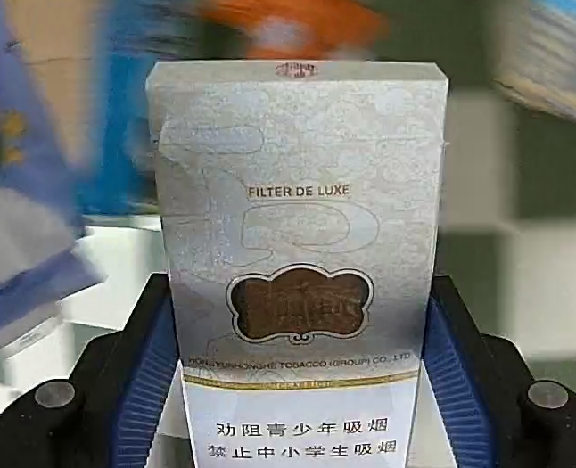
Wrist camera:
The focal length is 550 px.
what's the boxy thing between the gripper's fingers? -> a cigarette pack
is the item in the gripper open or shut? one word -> shut
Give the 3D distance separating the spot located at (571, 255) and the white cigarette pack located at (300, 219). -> Straight line: 16 cm.
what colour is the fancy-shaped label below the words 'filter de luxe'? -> brown
